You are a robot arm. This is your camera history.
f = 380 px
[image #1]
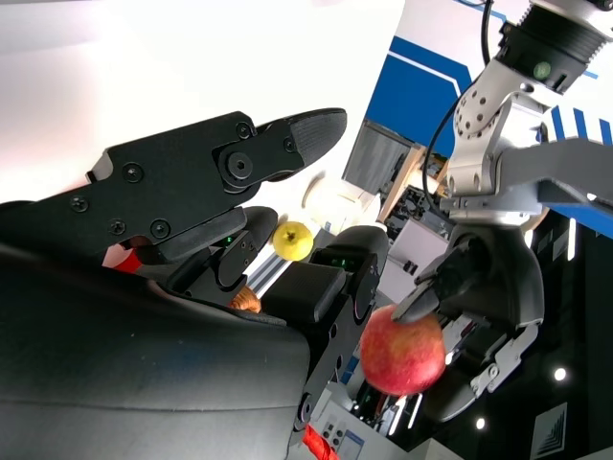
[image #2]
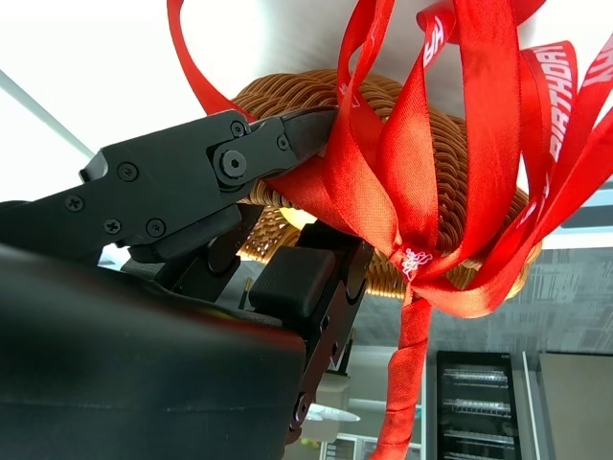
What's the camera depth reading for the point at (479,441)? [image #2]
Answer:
289 cm
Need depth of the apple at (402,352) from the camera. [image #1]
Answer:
28 cm
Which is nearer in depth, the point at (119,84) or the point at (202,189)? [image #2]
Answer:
the point at (202,189)
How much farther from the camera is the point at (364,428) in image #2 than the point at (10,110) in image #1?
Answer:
326 cm
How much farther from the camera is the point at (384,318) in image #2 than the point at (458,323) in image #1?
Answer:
256 cm
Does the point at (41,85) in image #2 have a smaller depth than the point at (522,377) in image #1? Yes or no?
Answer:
yes
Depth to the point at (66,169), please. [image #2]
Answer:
35 cm
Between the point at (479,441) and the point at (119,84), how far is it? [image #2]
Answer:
346 cm
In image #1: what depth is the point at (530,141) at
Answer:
30 cm
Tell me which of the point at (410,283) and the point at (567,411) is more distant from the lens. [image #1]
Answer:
the point at (567,411)
